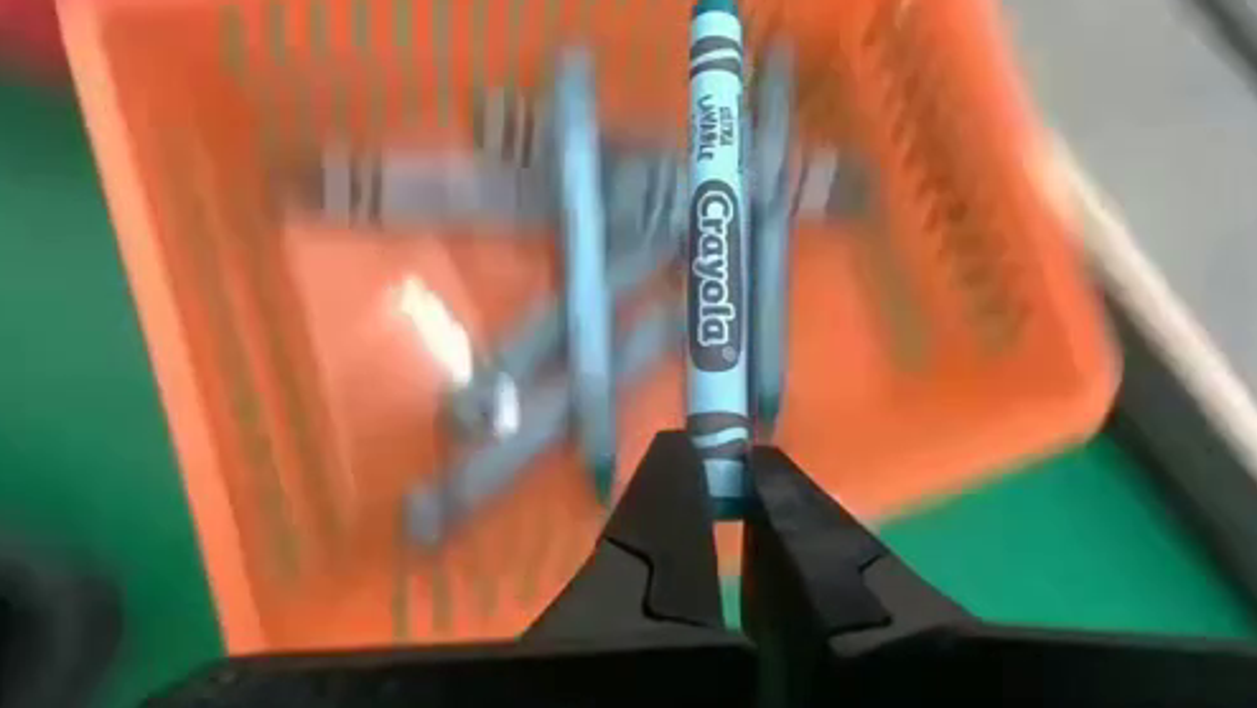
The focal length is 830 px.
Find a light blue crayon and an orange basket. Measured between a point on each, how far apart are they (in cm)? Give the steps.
Light blue crayon: at (576, 85), depth ≈ 17.5 cm
Orange basket: at (270, 36), depth ≈ 13.9 cm
Gap across the image ≈ 4.9 cm
Depth gap = 17.5 − 13.9 = 3.6 cm
Distance = √(gap across the image² + depth gap²) = √(4.9² + 3.6²) = 6.1 cm
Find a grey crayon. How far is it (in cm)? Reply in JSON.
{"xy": [446, 497], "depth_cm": 16.8}
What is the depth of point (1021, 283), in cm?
16.3
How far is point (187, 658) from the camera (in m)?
0.159
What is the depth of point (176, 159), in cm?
13.3
